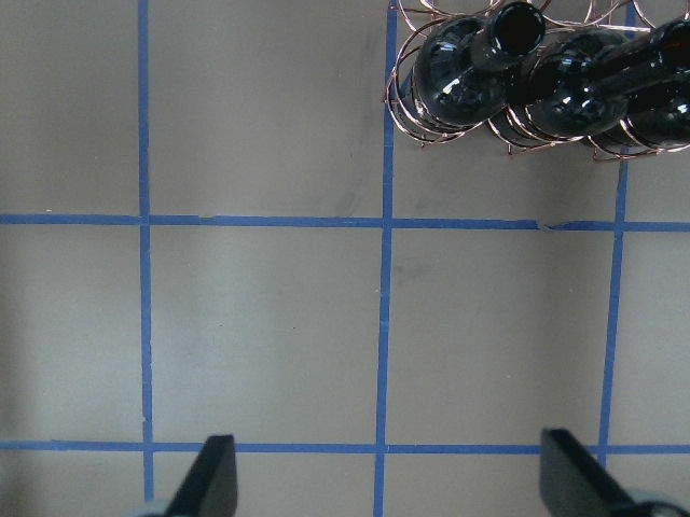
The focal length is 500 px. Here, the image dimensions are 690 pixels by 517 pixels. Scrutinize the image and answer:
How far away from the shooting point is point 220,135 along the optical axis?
1.622 ft

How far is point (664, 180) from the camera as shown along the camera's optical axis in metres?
0.504

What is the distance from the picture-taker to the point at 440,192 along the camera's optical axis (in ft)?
1.649

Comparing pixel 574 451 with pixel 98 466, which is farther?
pixel 98 466

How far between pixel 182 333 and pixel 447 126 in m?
0.334

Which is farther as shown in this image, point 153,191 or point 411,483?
point 411,483

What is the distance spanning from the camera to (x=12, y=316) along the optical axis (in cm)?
50.9

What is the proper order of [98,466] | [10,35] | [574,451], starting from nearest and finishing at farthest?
1. [574,451]
2. [10,35]
3. [98,466]

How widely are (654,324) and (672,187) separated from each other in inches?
5.61

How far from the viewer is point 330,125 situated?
495 mm

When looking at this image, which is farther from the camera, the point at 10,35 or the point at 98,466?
the point at 98,466

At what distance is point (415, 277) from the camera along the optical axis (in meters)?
0.511

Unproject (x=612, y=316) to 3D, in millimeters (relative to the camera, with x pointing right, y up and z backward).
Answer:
(272, -63, -518)

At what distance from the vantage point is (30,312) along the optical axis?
0.509 meters

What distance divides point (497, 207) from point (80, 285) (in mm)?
432

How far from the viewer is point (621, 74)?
28.9 cm

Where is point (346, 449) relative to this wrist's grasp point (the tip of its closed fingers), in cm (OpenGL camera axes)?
(-1.6, -14.6, -36.9)

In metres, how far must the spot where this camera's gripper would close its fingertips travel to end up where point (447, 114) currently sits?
0.251

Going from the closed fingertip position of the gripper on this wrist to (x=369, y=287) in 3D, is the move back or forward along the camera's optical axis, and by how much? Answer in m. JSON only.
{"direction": "forward", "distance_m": 0.352}

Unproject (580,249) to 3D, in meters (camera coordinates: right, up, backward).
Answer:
(0.235, 0.006, -0.510)

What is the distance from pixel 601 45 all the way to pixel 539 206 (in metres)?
0.201

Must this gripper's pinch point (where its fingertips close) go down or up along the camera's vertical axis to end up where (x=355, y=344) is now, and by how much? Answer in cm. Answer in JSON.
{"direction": "down", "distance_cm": 3.2}

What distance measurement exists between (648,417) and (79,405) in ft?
1.975

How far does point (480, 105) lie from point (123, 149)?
13.87 inches

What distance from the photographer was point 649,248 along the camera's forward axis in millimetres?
511

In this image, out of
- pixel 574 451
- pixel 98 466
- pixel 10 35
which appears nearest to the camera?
pixel 574 451

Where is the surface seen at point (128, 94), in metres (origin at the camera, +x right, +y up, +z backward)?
(-0.219, 0.159, -0.489)
